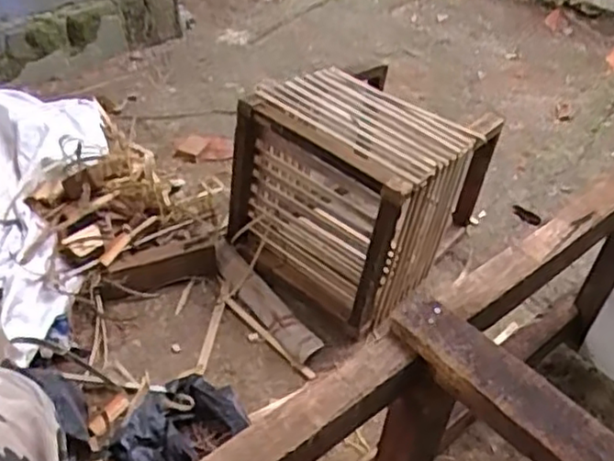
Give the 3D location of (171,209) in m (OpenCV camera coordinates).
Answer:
(-0.252, -0.038, 1.250)

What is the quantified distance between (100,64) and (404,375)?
1.441 metres

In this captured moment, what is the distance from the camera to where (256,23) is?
2155mm

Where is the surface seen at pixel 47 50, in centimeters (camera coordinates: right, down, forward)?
(-63.3, -43.7, 163.4)

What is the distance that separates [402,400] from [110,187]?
0.757 m

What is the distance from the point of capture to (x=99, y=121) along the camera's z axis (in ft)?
5.072

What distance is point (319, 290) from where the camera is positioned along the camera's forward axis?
114.5cm

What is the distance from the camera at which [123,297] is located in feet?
3.663

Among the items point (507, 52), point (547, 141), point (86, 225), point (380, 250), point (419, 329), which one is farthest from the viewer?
point (507, 52)

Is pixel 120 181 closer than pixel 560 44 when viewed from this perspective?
Yes

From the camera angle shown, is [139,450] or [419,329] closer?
[419,329]

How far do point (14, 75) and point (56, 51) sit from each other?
13.1 cm

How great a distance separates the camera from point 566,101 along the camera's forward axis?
6.077 ft

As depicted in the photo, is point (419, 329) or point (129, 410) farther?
point (129, 410)

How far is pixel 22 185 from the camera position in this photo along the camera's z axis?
121.7 cm

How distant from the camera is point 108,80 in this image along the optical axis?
5.543 ft

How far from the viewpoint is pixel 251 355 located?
3.471 ft

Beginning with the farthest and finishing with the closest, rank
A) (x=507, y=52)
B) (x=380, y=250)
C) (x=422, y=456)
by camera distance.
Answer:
(x=507, y=52)
(x=380, y=250)
(x=422, y=456)

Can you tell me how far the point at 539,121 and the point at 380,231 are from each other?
3.132 ft

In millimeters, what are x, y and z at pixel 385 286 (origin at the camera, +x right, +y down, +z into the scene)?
(128, 93, 1120)

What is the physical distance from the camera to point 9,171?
4.067 ft

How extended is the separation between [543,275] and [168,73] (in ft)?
4.190

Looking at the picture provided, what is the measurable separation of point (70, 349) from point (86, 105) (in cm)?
72.7
